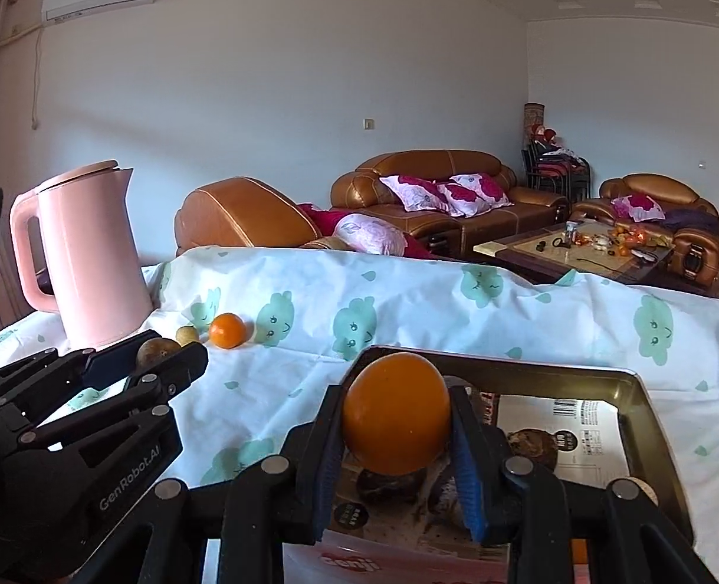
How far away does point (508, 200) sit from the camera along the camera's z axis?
3.05m

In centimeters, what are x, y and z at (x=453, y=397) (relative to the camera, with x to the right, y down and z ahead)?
(2.8, 3.2, 10.5)

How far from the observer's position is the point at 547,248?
1.62 meters

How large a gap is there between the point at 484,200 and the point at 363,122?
46.65 inches

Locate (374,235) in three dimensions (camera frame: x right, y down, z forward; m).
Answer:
(0.059, -0.223, 1.424)

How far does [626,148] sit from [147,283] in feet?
14.79

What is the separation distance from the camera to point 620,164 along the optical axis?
3.17 metres

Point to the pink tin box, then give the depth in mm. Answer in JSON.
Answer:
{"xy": [652, 427], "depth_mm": 151}

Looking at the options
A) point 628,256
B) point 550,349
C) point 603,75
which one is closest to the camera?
point 550,349

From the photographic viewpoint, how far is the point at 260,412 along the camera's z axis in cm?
26.3

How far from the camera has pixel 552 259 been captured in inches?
58.37

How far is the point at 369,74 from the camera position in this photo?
8.692 feet

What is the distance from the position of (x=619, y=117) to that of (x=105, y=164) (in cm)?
459.6

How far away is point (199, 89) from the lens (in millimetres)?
1969

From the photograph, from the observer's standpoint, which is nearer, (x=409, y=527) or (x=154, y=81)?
(x=409, y=527)

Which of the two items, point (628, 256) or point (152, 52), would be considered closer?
point (628, 256)

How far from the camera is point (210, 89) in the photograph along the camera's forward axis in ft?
6.61

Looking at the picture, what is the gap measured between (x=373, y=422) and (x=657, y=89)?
15.267 ft
